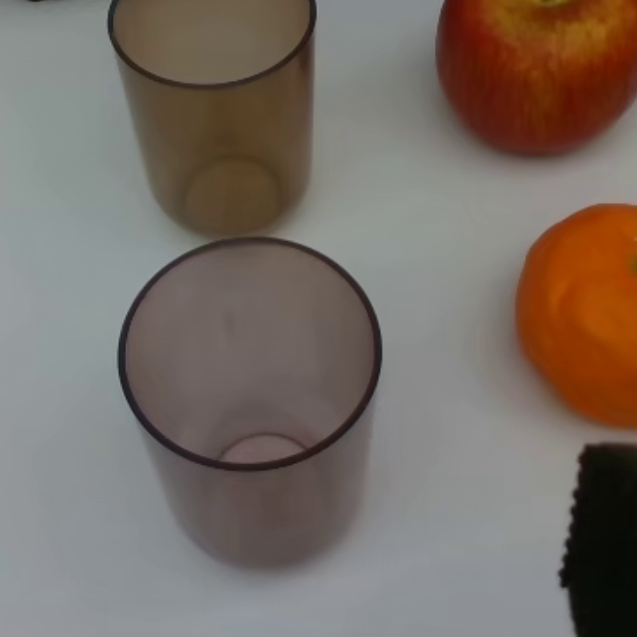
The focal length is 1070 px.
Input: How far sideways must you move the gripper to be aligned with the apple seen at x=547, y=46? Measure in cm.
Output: right 11.7
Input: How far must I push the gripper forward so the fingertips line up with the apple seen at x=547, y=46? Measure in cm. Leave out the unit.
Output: 29.5
